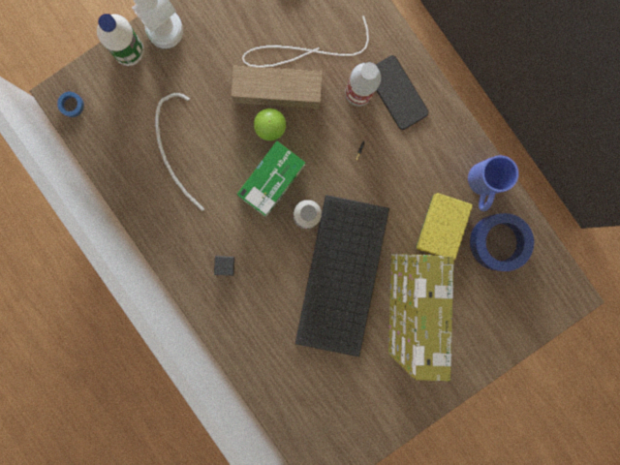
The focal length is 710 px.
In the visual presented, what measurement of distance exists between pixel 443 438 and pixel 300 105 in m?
1.215

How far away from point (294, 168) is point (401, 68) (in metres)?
0.304

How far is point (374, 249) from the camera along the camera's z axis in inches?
55.57

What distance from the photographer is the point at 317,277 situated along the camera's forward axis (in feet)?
4.612

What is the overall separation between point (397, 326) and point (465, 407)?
95.0 cm

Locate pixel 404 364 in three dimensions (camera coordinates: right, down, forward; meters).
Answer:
(0.163, 0.229, 1.242)

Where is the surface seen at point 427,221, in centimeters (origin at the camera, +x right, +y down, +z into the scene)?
(22.9, -2.2, 140.0)

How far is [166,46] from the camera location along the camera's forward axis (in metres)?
1.401

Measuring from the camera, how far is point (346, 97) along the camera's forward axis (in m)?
1.433

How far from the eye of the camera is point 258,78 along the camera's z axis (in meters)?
1.365

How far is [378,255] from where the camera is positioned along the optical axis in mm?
1415

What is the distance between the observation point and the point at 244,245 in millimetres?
1418

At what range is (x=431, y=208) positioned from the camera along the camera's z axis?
1401 millimetres

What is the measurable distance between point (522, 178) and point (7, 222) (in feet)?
5.108

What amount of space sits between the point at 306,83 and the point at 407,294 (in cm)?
44.8

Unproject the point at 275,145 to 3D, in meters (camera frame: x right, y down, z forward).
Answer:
(-0.066, -0.165, 1.358)

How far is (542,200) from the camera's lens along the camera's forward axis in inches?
85.75

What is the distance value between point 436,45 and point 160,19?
1122 millimetres
